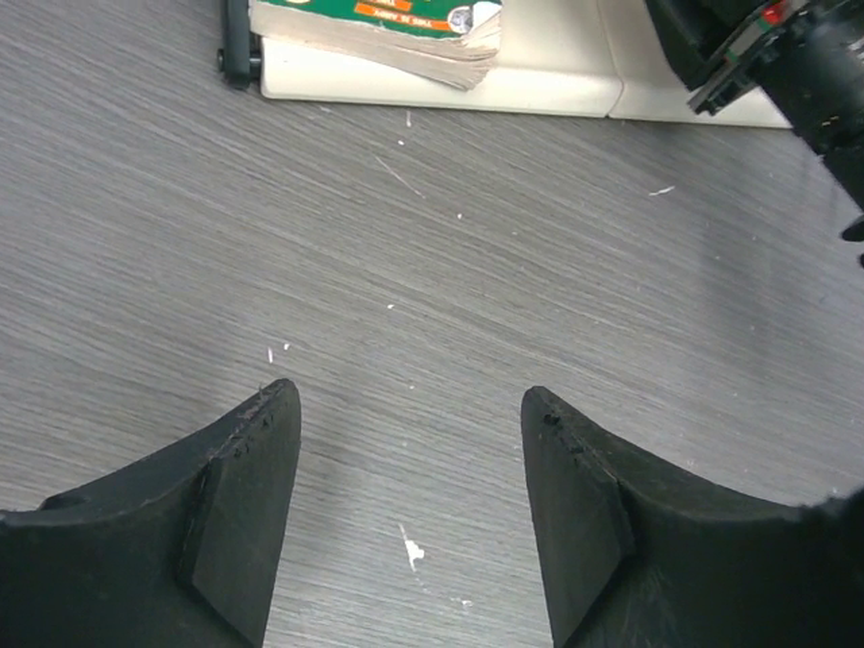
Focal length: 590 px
Question: How much further along its pointing direction must the tool tip go to reach the level of the book?
A) 41.3 cm B) 22.6 cm C) 12.4 cm
Answer: B

Question: Lateral offset, tool tip to the book? [centimeters]
Answer: Right: 0.8 cm.

